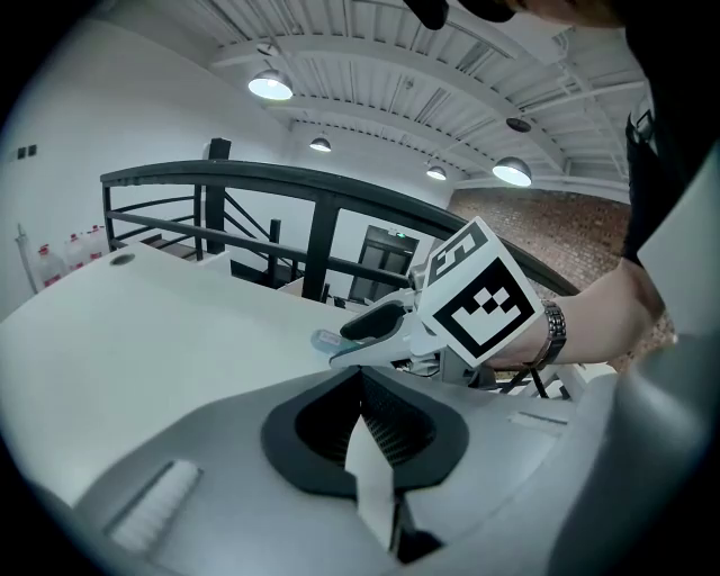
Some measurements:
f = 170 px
Give me the range from the camera to the spot at pixel <323, 145>. Reply in plain English.
I'd say 3.40 meters.
Estimate the distance from the camera to the spot at pixel <322, 212>. Reply in plain English.
0.41 meters from the camera.
So how far away from us is the spot at pixel <439, 232> in this picture? Reply in plain English.
0.43 meters from the camera.
quick q: the spot at pixel <224, 260> farther from cam than the spot at pixel <271, 316>? Reply YES or NO.
YES
What is the distance between the camera and the spot at pixel <367, 286>? Reply in plain English.
I'd estimate 6.42 meters.
